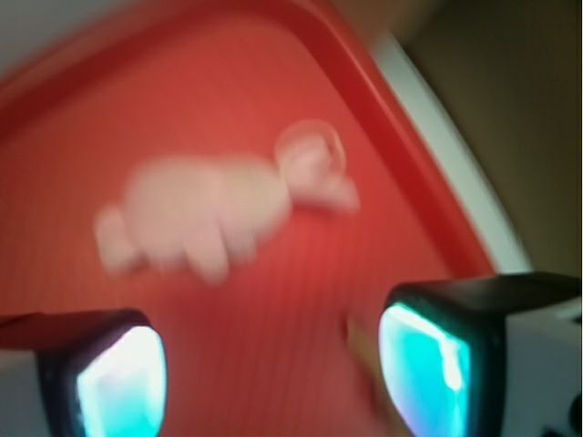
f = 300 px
Input: Distance of pixel (128, 286) from the lens?
Output: Its depth is about 0.137 m.
Input: distance from camera to pixel (268, 341)?
Output: I'd estimate 0.146 m.
Input: How far apart, point to point, are pixel (268, 341) and pixel (239, 134)?
Output: About 0.106 m, straight-line.
Input: What's the distance between pixel (75, 138) and pixel (130, 287)?
Output: They're about 0.077 m apart.
Input: Pixel (107, 270) from pixel (128, 286), distance?
Output: Straight line: 0.012 m.
